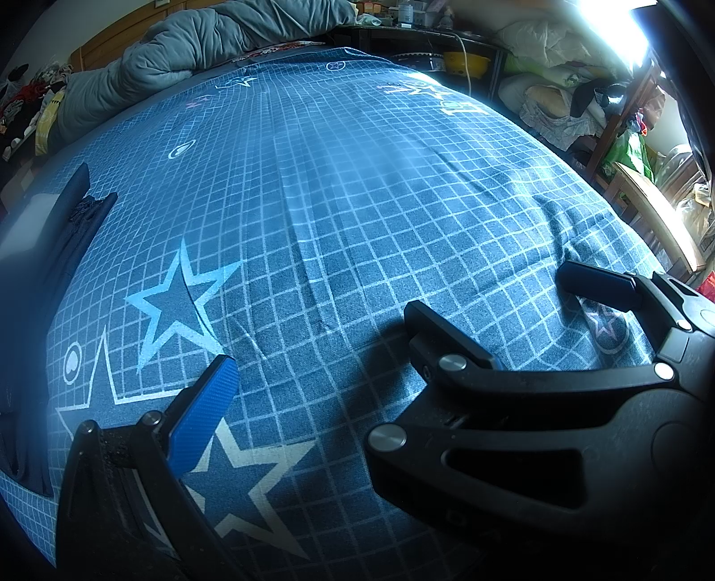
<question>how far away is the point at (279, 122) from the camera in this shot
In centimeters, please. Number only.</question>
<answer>27.6</answer>
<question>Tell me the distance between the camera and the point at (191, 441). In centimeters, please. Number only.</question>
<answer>6.9</answer>
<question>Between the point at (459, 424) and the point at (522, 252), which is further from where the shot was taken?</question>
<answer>point at (522, 252)</answer>
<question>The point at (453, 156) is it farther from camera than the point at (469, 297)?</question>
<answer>yes</answer>
